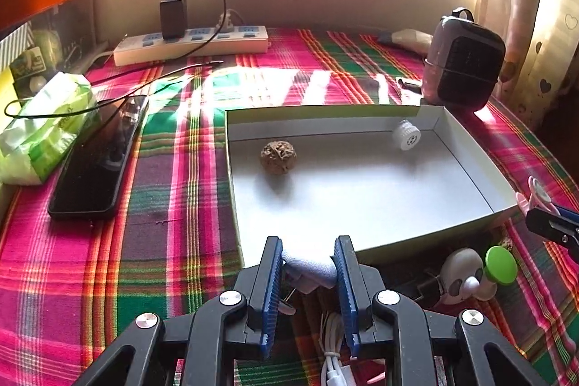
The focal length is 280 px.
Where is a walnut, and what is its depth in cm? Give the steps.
Pixel: (279, 157)
Endpoints: (260, 157), (296, 157)
Apparent size = 296 - 260 = 36 px
Physical size ≈ 2.9 cm
Depth = focal length * physical size / apparent size = 280 * 2.9 / 36 = 22.6 cm
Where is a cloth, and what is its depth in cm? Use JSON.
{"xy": [95, 281], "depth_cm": 14.0}
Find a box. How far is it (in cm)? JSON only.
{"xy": [399, 204], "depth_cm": 22.6}
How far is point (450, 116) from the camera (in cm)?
28.1
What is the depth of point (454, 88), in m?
0.333
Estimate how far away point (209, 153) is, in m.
0.238
